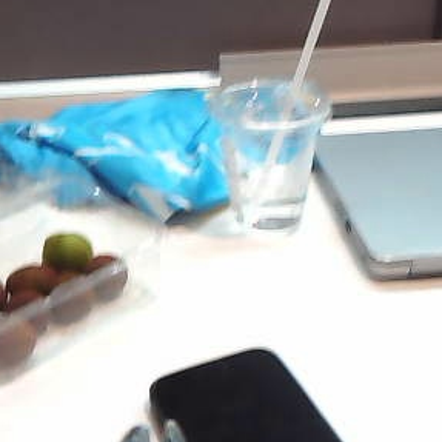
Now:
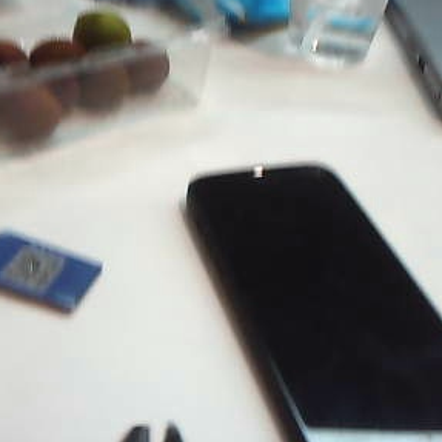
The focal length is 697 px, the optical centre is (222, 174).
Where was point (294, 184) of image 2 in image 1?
[241, 371]
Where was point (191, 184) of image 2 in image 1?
[153, 384]
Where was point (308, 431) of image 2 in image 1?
out of view
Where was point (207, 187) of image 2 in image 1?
[166, 386]
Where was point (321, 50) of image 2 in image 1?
[261, 224]
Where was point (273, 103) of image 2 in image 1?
[222, 286]
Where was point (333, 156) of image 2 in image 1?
[277, 330]
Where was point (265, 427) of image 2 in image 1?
out of view
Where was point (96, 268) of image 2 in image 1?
out of view
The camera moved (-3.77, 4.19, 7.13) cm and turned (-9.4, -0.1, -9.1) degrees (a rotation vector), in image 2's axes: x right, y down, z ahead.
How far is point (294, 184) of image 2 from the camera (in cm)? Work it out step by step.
Match in image 1: (241, 371)
Lens distortion: small
Corrected for the turn = (241, 371) rotated by (9.4, 0.1, 9.1) degrees = (220, 253)
Shift in x = 220 − 294 = -74 px
Pixels from centre = 220 − 222 = -2 px
Depth = (focal length × move right − pixels from centre × move ahead) ÷ shift = (697 × (-3.77) − (-2) × 7.13) ÷ (-74) = (-2627.69 − (-14.26)) ÷ (-74) = -2613.43 ÷ (-74) = 35.3 cm
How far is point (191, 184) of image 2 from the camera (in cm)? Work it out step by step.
Match in image 1: (153, 384)
Lens distortion: small
Corrected for the turn = (153, 384) rotated by (9.4, 0.1, 9.1) degrees = (134, 252)
Shift in y = 252 − 184 = 68 px
Pixels from centre = 252 − 174 = 78 px
Depth = (focal length × move down − pixels from centre × move ahead) ÷ shift = (697 × 4.19 − 78 × 7.13) ÷ 68 = (2920.43 − 556.14) ÷ 68 = 2364.29 ÷ 68 = 34.8 cm
